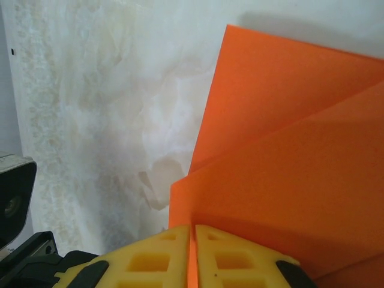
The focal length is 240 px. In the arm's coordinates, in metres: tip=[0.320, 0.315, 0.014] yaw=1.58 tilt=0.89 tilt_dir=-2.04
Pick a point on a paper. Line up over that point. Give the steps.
Paper: at (300, 181)
Where the gripper would land: (204, 231)
Error right in the image ≈ 0.040 m
Error up in the image ≈ 0.029 m
Image right, in the arm's axes = (cos(yaw), sin(yaw)) = (cos(1.58), sin(1.58)) = (-0.009, 1.000)
Image up, in the arm's axes = (-sin(yaw), cos(yaw)) = (-1.000, -0.009)
Move = error right · image right + error up · image up = 0.040 · (-0.009, 1.000) + 0.029 · (-1.000, -0.009) = (-0.029, 0.040) m
Target = tip + move = (0.320, 0.315) + (-0.029, 0.040) = (0.291, 0.355) m
Length of the move = √((-0.029)² + 0.040²) = 0.049 m
Lined up already (within 0.02 m)? 0.049 ≥ 0.02, so no
